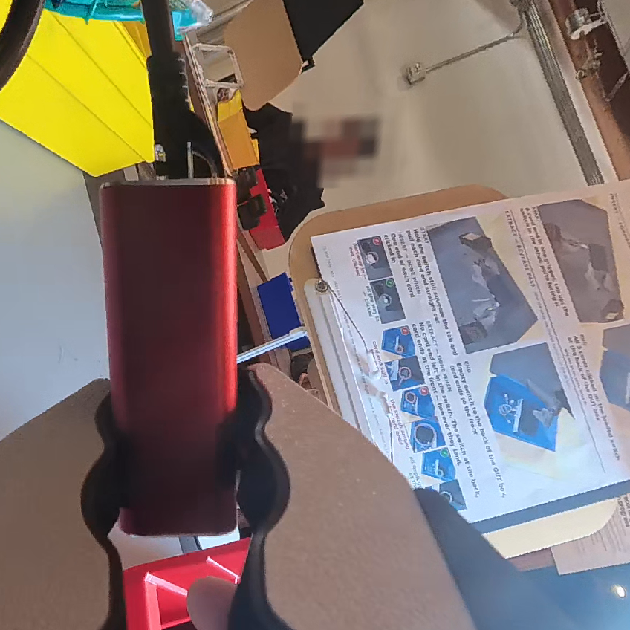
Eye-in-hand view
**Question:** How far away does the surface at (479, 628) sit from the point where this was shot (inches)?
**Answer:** 2.8 in

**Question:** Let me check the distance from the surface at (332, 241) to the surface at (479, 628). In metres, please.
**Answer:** 0.522 m

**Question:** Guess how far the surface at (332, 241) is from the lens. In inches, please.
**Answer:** 23.0 in

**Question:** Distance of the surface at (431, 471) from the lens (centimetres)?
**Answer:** 53.5 cm

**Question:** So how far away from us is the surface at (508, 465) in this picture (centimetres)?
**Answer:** 55.9 cm

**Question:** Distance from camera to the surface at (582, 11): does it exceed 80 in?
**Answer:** yes

